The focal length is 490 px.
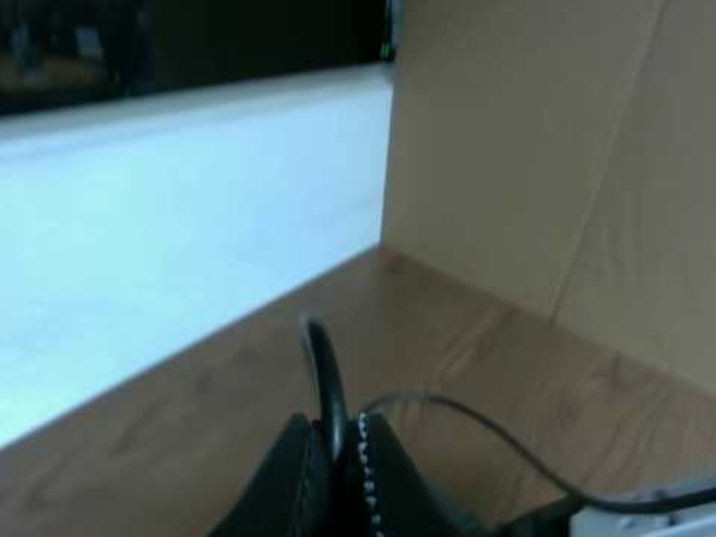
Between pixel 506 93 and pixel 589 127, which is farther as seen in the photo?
pixel 506 93

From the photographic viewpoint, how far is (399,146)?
1013 millimetres

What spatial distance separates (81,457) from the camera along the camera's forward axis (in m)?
0.590

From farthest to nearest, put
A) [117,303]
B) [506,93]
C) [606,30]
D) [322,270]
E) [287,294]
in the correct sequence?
[322,270], [287,294], [506,93], [606,30], [117,303]

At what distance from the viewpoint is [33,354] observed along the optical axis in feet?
1.884

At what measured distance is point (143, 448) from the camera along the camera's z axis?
610mm

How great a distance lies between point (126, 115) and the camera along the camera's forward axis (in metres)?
0.570

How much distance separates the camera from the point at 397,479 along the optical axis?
0.068 m

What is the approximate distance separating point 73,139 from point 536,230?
2.431ft

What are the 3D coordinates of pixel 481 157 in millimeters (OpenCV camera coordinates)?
(227, -206, 906)

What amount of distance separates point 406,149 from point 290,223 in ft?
1.010

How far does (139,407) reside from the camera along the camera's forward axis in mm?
666

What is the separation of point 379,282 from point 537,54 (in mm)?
497

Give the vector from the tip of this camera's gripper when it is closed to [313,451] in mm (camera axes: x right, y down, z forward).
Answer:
(-2, -3, -14)

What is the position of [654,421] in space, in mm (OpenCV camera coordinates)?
(446, 231, 744)

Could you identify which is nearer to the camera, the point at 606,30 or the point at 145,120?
the point at 145,120

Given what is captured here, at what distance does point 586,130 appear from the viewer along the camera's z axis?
0.779m

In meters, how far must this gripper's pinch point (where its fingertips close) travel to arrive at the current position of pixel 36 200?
0.552

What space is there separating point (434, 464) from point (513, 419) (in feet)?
0.509

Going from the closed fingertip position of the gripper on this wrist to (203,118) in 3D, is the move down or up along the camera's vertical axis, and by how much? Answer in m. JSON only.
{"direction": "up", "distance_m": 0.235}

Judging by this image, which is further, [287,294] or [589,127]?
[287,294]

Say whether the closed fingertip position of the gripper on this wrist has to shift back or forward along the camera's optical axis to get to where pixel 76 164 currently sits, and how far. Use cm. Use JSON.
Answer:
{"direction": "forward", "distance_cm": 43.7}

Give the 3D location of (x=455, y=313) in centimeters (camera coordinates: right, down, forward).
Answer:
(18.6, 8.7, 93.7)

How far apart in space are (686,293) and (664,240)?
9.1 cm

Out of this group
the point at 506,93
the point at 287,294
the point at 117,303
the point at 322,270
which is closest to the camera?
the point at 117,303

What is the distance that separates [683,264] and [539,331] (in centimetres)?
25.5

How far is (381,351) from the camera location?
820 millimetres
